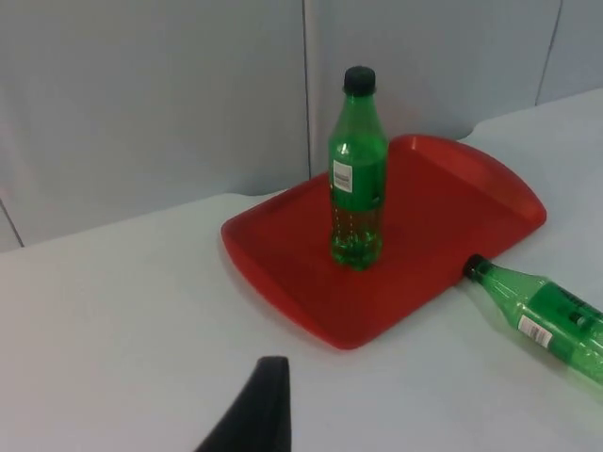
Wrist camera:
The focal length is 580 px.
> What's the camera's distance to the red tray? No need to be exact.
76 cm
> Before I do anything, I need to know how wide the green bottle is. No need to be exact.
6 cm
